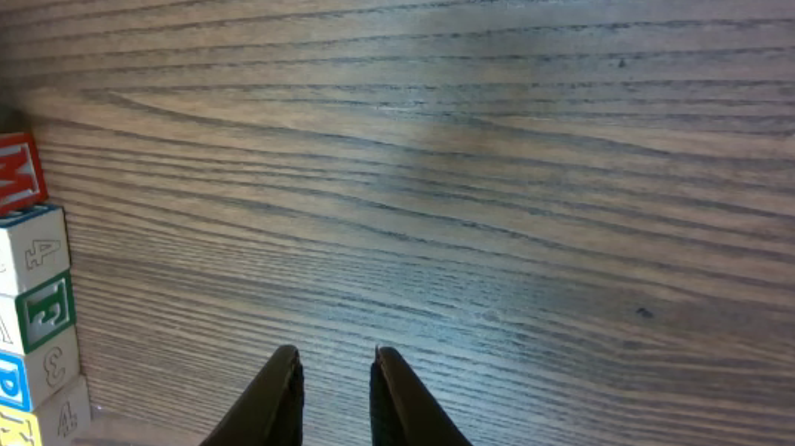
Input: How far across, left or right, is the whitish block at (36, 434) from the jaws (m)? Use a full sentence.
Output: I need to move sideways to line up with the whitish block at (36, 434), and the move is 0.138 m left.
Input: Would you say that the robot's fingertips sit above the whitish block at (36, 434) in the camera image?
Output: Yes.
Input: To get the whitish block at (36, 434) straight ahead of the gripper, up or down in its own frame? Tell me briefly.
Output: The gripper should go down.
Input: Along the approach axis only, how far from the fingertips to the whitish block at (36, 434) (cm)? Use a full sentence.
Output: Along the tool axis, the whitish block at (36, 434) sits beyond the tool tip by 8.2 cm.
